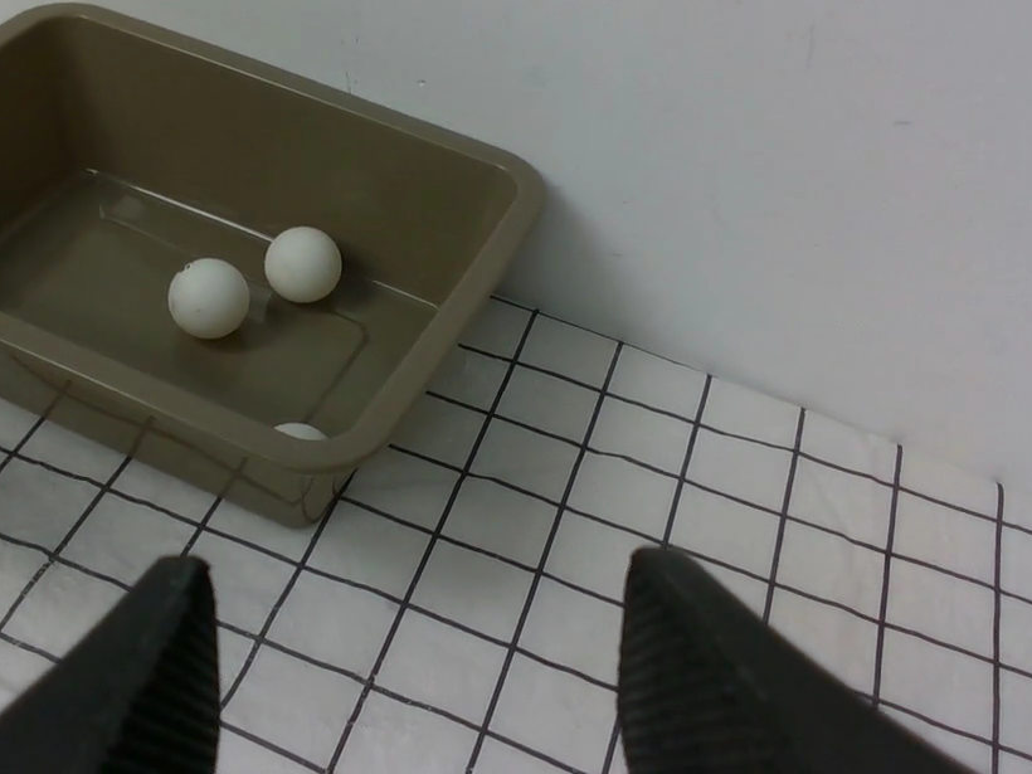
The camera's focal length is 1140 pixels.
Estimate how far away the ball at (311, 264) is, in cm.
57.7
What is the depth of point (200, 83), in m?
0.596
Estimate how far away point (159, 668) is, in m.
0.093
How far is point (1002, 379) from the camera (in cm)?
52.0
